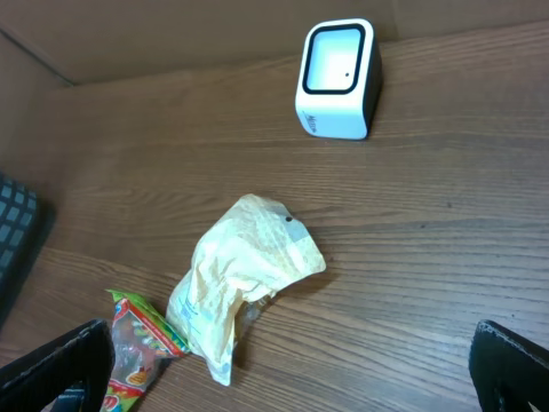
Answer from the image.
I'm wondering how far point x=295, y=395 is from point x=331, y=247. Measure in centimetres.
16.0

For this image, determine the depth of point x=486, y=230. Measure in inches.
14.1

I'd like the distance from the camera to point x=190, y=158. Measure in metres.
0.604

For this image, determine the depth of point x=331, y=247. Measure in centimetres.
42.9

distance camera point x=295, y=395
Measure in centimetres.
38.0

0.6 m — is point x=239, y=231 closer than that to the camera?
yes

